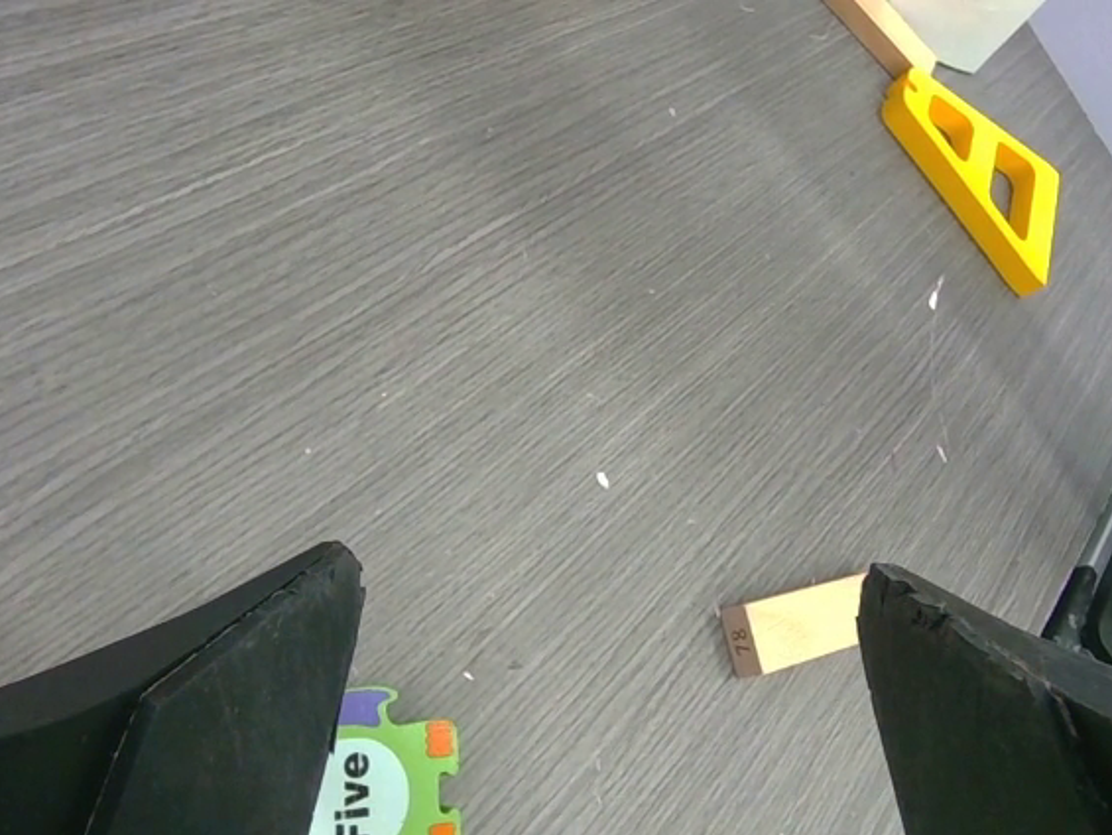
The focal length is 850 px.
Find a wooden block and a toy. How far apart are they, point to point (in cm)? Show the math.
Wooden block: at (790, 629), depth ≈ 29.6 cm
Toy: at (384, 832), depth ≈ 20.4 cm
Offset in the image plane ≈ 12.0 cm
Depth offset = 29.6 - 20.4 = 9.2 cm
Distance = √(offset in the image plane² + depth offset²) = √(12.0² + 9.2²) = 15.1 cm
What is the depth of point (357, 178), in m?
0.271
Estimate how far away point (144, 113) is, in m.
0.241
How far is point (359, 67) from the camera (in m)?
0.283
